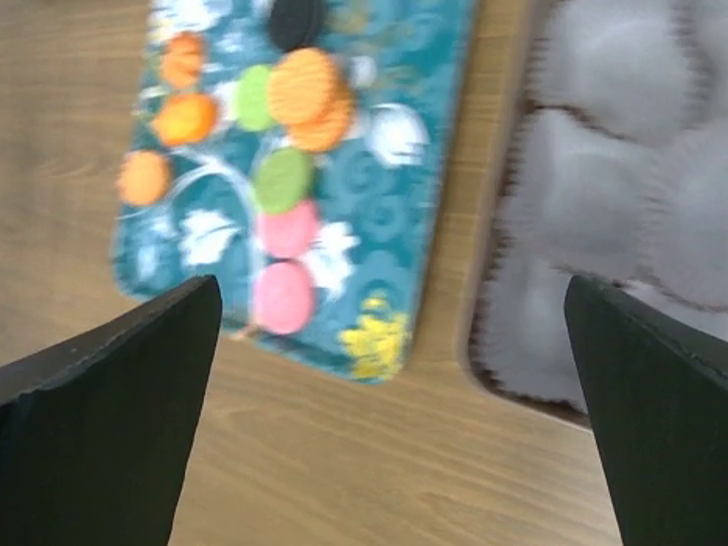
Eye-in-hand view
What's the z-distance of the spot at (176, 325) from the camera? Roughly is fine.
Maybe 123 mm.
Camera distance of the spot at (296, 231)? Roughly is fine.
Around 374 mm.
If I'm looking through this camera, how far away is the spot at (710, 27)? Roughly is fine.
The spot at (710, 27) sits about 225 mm away.
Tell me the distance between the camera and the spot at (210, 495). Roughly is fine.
The spot at (210, 495) sits about 430 mm away.
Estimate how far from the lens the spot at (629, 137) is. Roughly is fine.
That's 252 mm.
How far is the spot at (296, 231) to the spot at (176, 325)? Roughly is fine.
Around 254 mm.
